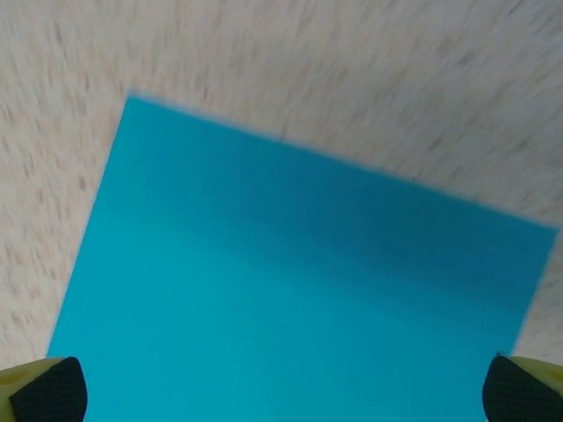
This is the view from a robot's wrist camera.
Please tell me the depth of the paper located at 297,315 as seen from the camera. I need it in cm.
18.1 cm
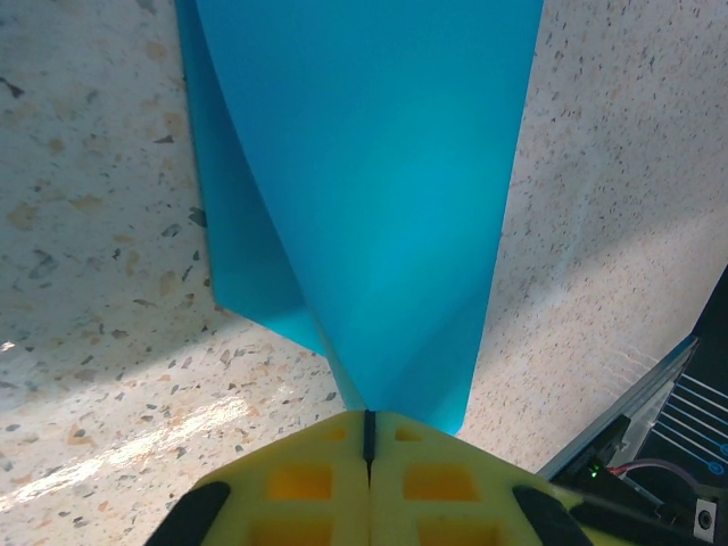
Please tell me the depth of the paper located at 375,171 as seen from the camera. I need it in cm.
10.9 cm
